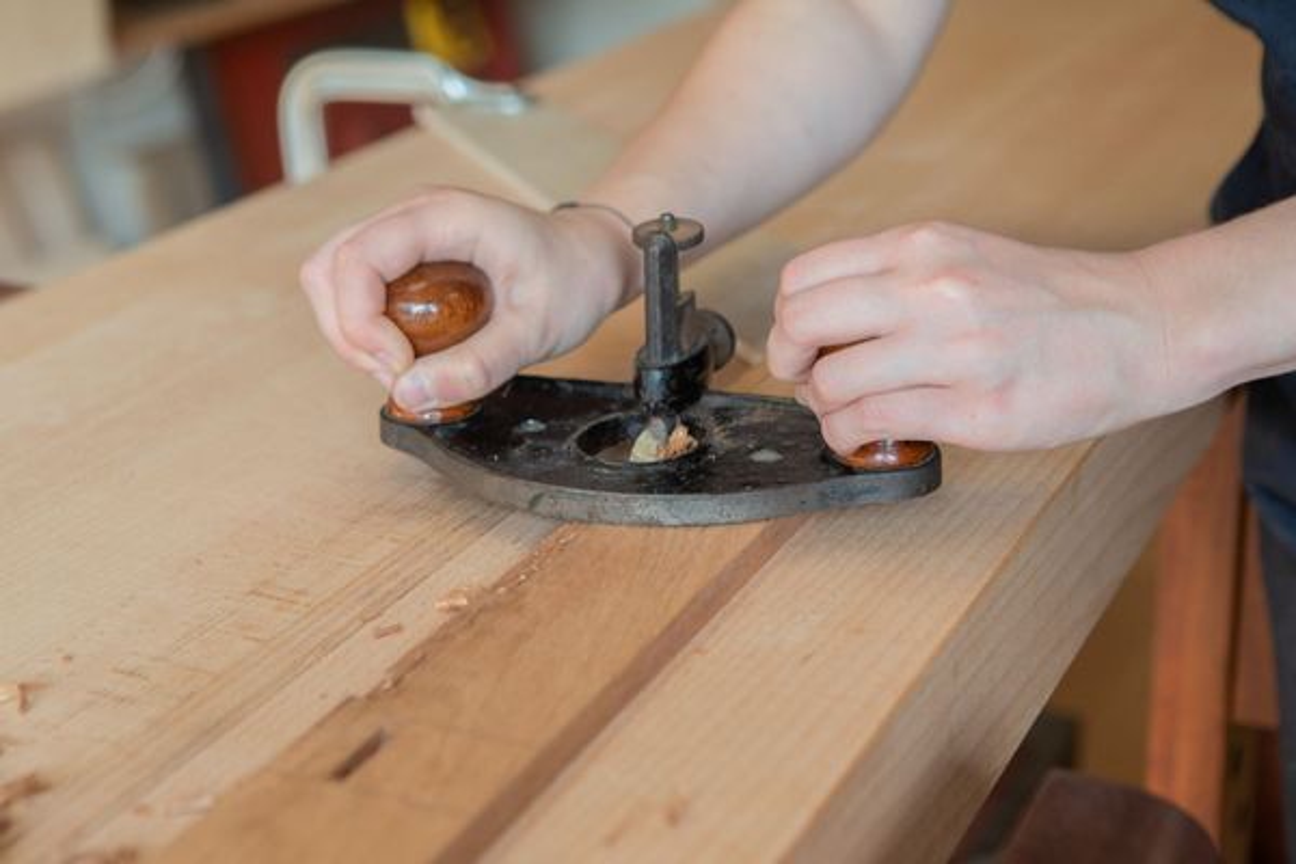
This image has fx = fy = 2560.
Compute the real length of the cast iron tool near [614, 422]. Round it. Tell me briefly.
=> I'd put the cast iron tool near [614, 422] at 8 inches.
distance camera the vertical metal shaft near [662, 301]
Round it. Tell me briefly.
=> About 34 inches from the camera.
